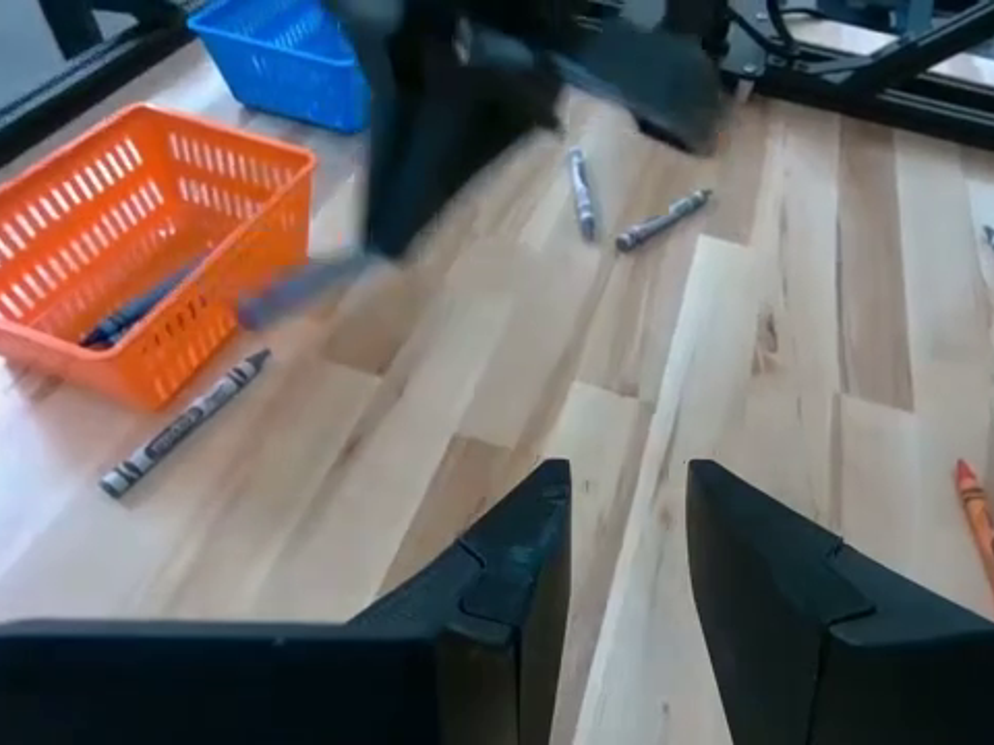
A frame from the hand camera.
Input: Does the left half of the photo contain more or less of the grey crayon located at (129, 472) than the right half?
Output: more
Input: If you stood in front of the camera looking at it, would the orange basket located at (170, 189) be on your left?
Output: no
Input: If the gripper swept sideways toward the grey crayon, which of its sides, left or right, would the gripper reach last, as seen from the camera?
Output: left
